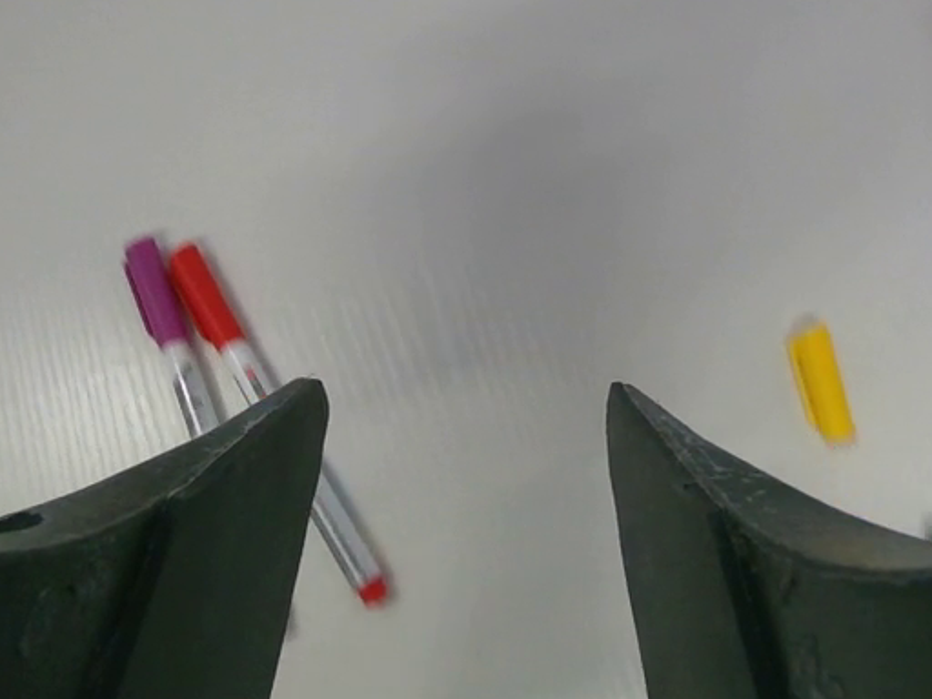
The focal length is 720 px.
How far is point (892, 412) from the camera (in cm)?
25.8
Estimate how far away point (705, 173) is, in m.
0.28
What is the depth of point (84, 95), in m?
0.28
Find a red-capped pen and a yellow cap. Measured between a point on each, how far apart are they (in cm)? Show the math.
Red-capped pen: pixel (193, 281), depth ≈ 25.1 cm
Yellow cap: pixel (812, 348), depth ≈ 25.4 cm
Difference in the image plane ≈ 22.2 cm
Depth difference = 25.4 − 25.1 = 0.3 cm
Distance = √(difference in the image plane² + depth difference²) = √(22.2² + 0.3²) = 22.2 cm
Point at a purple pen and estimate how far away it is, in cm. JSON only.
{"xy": [157, 303], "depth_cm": 24.9}
